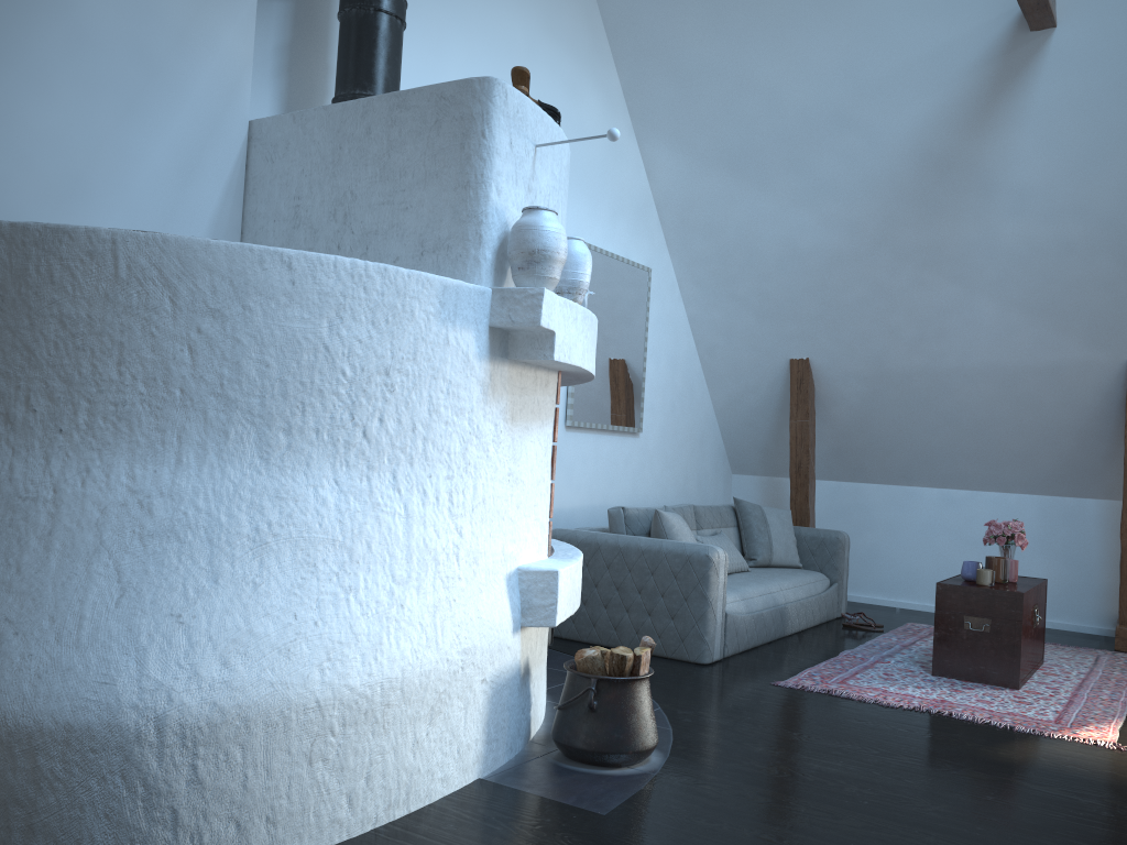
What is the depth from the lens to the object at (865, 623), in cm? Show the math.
Opposite edges: (842, 620), (883, 625)
Actual size across the line of sight: about 27.4 cm
Size in pixels = sqrt((883 - 842)^2 + (625 - 620)^2) = 41 px
Focal length: about 980 px
Depth = focal length * actual size / size in pixels = 980 * 27.4 / 41 = 654.9 cm
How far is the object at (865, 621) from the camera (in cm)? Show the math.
Opposite edges: (842, 621), (883, 625)
Actual size across the line of sight: about 28.0 cm
Size in pixels = sqrt((883 - 842)^2 + (625 - 621)^2) = 41 px
Depth = focal length * actual size / size in pixels = 980 * 28.0 / 41 = 669.3 cm
